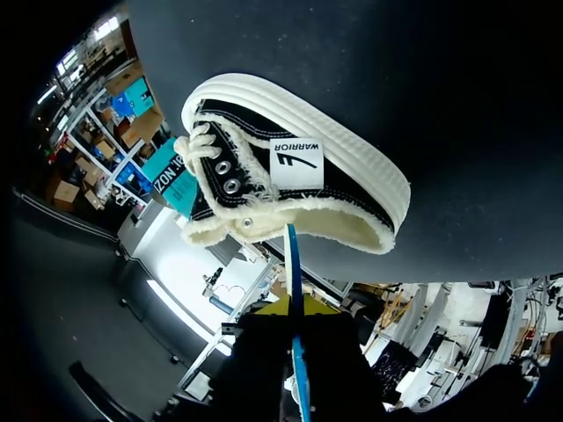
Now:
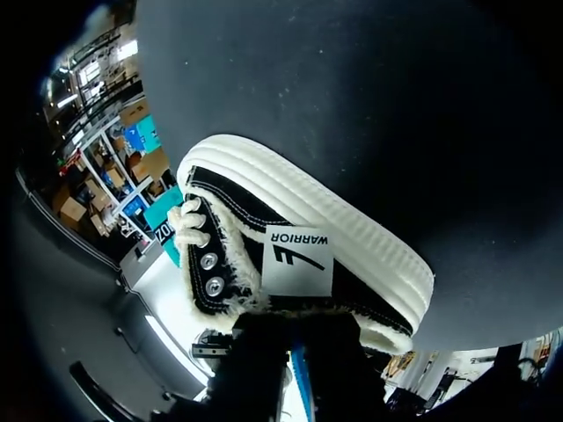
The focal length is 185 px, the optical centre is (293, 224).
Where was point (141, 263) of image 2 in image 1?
[138, 228]
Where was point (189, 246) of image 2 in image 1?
[202, 159]
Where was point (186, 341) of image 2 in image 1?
[188, 300]
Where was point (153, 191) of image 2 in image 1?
[144, 154]
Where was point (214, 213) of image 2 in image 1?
[224, 130]
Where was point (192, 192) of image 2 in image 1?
[201, 119]
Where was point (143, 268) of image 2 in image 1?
[141, 233]
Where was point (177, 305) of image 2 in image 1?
[177, 264]
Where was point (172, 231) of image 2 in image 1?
[171, 180]
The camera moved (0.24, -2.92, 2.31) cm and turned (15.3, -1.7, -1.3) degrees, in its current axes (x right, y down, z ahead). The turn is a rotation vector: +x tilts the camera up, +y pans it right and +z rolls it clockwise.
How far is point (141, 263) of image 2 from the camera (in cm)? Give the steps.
Match in image 1: (138, 228)
Lens distortion: too large to triangulate
Estimated depth ≈ 282.7 cm
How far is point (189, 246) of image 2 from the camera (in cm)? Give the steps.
Match in image 1: (202, 159)
Lens distortion: too large to triangulate
Estimated depth ≈ 10.7 cm
